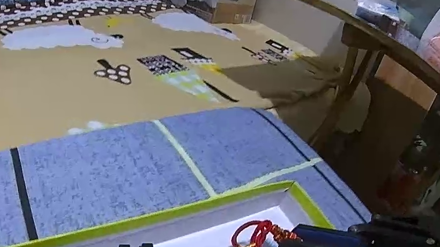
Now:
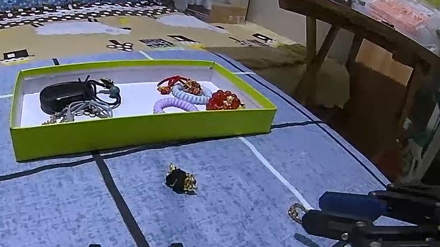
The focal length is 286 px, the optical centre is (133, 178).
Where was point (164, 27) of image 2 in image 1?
[164, 34]
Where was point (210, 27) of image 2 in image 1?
[216, 30]
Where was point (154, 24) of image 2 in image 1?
[150, 28]
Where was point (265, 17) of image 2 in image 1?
[275, 17]
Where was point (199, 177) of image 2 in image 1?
out of view
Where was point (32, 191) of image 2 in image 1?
out of view
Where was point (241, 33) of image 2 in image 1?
[253, 39]
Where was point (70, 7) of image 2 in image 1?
[46, 3]
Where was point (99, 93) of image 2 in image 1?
out of view
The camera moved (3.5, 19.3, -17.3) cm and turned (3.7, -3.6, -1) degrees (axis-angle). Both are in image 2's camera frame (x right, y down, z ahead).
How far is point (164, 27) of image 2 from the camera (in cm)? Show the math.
Same point in image 1: (164, 34)
Lens distortion: too large to triangulate
Depth ~ 101.2 cm
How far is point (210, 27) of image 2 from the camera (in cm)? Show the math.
Same point in image 1: (216, 30)
Lens distortion: too large to triangulate
Depth ~ 111.7 cm
